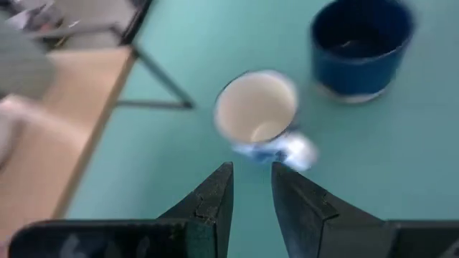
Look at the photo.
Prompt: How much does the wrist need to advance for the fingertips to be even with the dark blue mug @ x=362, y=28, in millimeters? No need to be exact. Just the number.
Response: 227

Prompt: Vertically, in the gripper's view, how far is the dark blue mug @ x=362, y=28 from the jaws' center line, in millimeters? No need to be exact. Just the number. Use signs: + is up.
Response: 79

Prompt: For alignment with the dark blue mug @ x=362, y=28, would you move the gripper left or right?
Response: right

